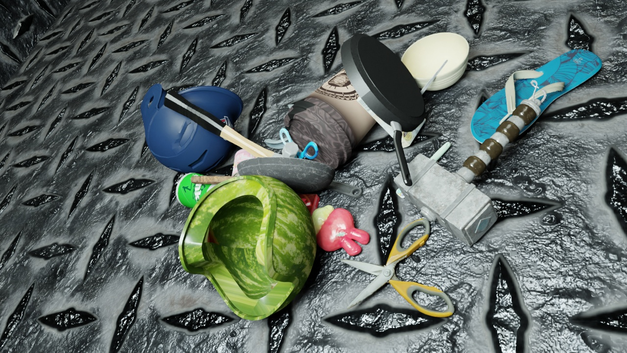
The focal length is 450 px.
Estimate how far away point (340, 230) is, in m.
0.873
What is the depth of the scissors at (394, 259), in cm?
80.3
